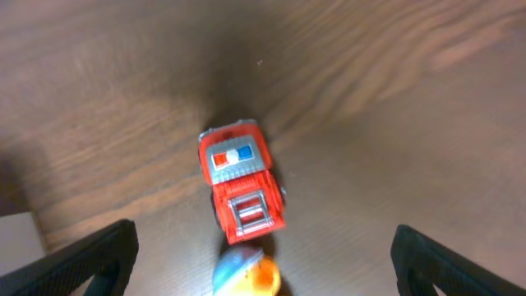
- Along the hand's up/down axis, how far is the blue cap located at (242, 257) from the gripper's pointing line (cm)?
= 10.4 down
- How far is the red truck located at (234, 154) beyond where the jaws currently end, along the gripper axis (cm)?
= 10.3
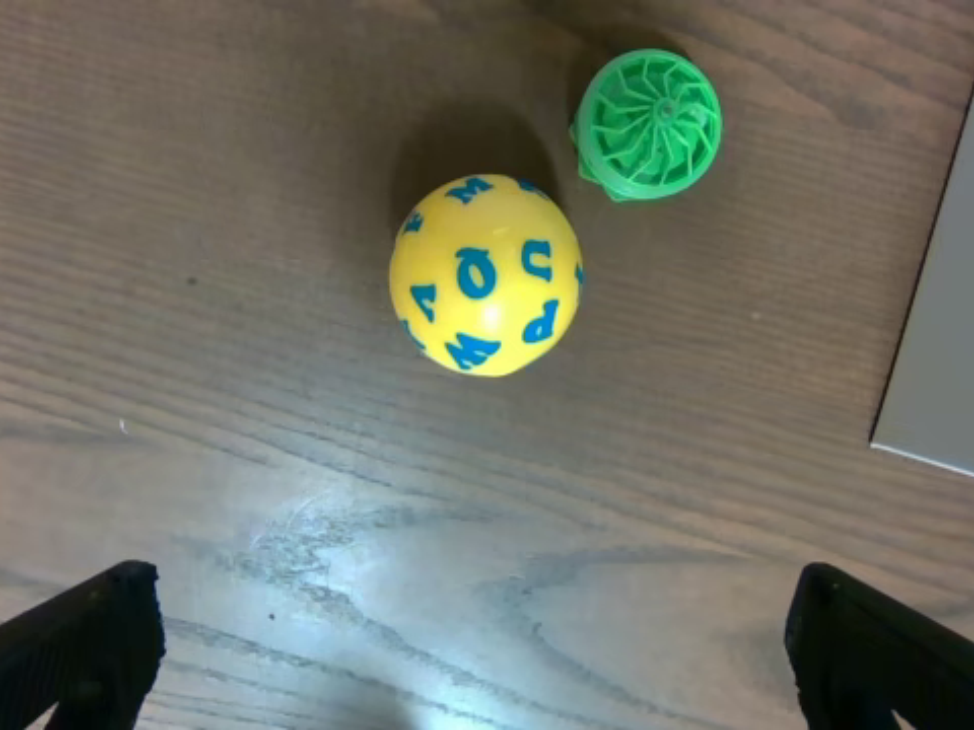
- Along the hand's up/down axis, how far is the round green ribbed toy located at (648, 122) from the gripper's pointing line (cm)?
= 4.8 up
- How far is the round green ribbed toy located at (648, 122) beyond where the jaws currently end, along the gripper axis (cm)?
= 17.0
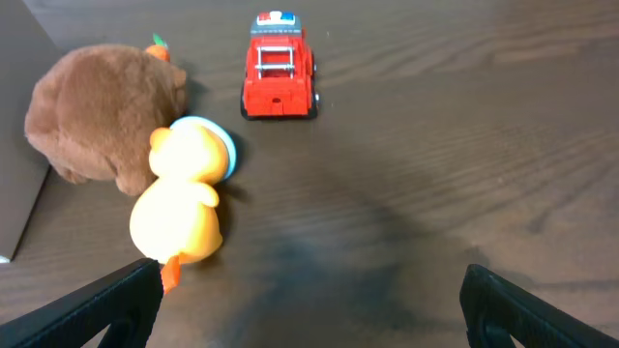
- Along the hand's up/down axis, how far is the brown plush located at (110, 93) from the gripper's pointing line (cm)?
= 3.4 up
- How far is the brown plush located at (110, 93) beyond where the jaws currently end, along the gripper axis (cm)?
= 13.1
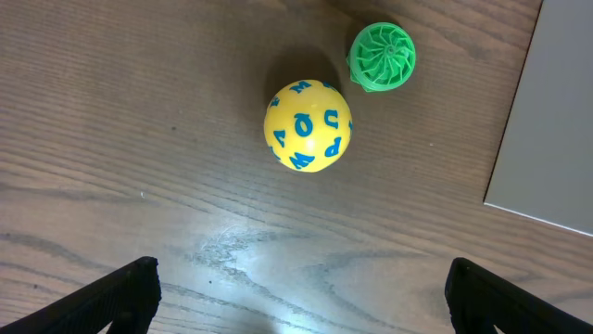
- Along the hand's up/down axis, how far is the yellow ball located at (308, 123) from the gripper's pointing line (cm)?
= 1.3 up
- How far is the yellow ball located at (308, 123) beyond where the jaws currently end, along the gripper axis (cm)?
= 11.5
